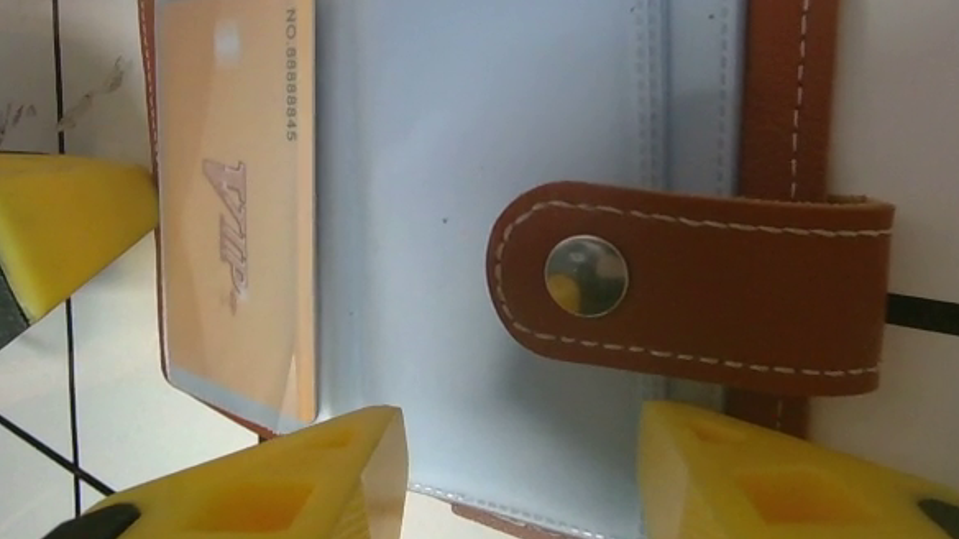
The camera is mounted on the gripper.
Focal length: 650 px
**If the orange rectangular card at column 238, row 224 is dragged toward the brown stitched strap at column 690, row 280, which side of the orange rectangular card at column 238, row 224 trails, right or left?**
Left.

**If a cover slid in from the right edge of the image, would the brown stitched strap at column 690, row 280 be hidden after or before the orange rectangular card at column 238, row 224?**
Before.

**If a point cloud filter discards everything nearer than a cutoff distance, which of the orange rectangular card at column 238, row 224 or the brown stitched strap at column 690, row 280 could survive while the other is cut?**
The orange rectangular card.

